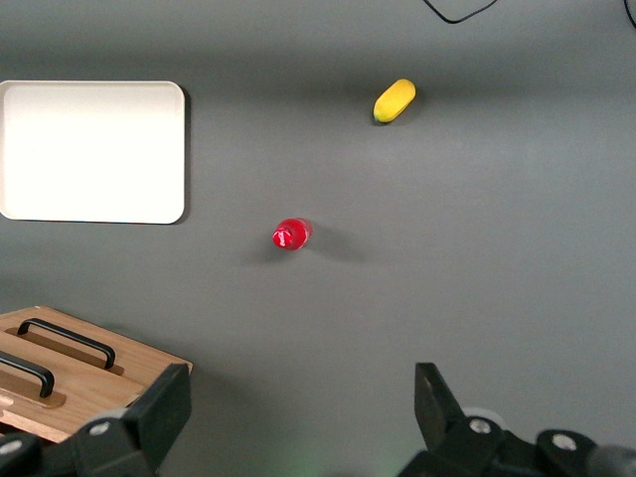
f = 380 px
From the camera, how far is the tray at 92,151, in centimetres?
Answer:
73.8 centimetres.
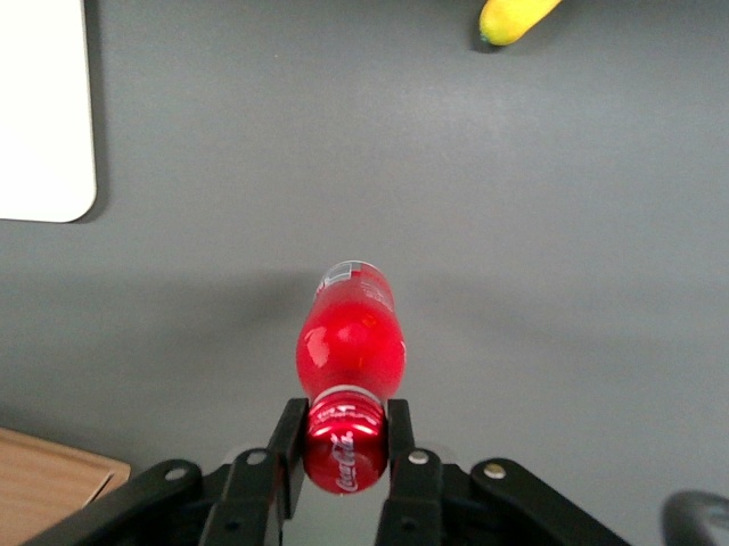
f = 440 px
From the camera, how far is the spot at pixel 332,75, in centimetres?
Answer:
41.7 centimetres.
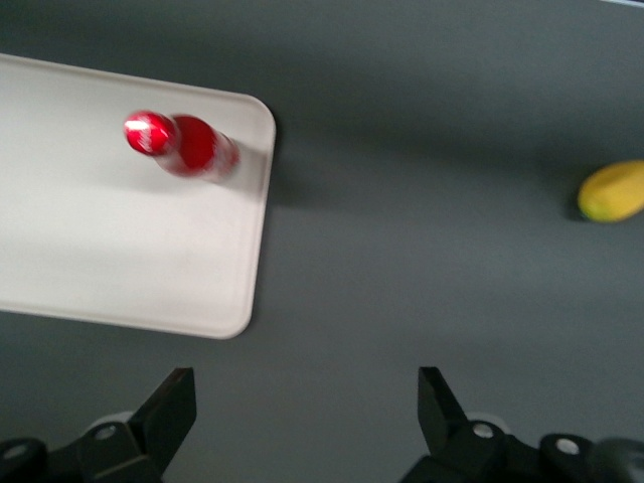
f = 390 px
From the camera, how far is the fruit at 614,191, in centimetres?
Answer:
41.0 centimetres.
